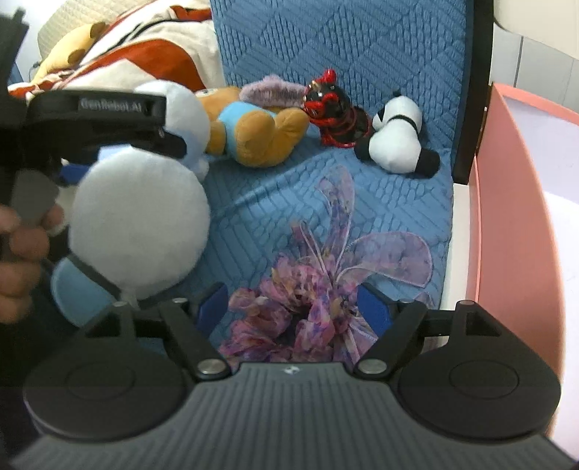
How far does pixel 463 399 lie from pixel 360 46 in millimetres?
309

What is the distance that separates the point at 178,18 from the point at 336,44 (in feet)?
1.234

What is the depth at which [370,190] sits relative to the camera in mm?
261

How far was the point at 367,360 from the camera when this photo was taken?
0.061 meters

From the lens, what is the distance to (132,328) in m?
0.070

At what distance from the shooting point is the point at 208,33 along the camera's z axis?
1.190ft

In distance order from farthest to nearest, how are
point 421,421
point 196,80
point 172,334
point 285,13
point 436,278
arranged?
1. point 196,80
2. point 285,13
3. point 436,278
4. point 172,334
5. point 421,421

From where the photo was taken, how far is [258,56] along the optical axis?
32.7 centimetres

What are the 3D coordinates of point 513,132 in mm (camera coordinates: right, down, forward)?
(164, -75, 141)

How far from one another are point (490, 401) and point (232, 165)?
0.335 meters

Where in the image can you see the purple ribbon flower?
(317, 289)

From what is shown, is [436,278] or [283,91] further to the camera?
[283,91]

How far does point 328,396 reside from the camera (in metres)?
0.049

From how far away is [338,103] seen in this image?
27.2 cm

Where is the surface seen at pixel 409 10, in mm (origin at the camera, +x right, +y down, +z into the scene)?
(110, -207, 171)

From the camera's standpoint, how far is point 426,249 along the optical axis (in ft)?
0.691

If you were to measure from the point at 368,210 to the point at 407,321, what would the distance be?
178 millimetres

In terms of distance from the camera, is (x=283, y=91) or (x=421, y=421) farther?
(x=283, y=91)
